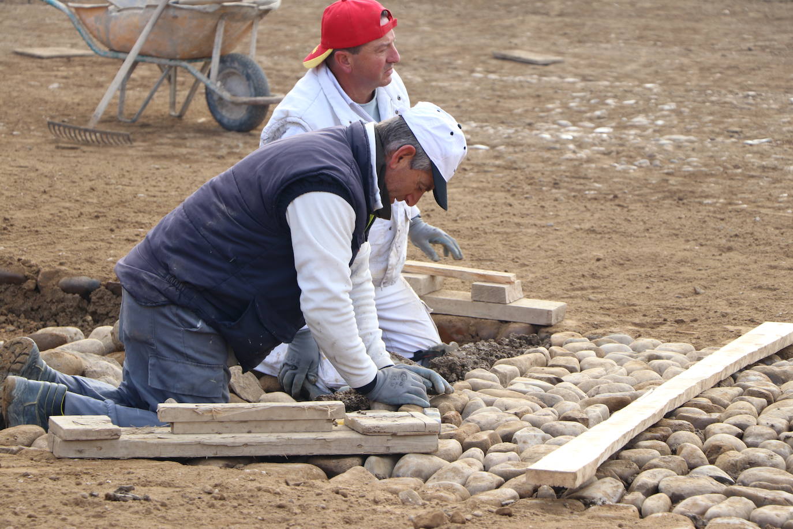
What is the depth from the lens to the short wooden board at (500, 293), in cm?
989.8
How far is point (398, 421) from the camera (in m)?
6.48
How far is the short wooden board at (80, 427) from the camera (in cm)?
609.4
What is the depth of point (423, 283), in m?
10.30
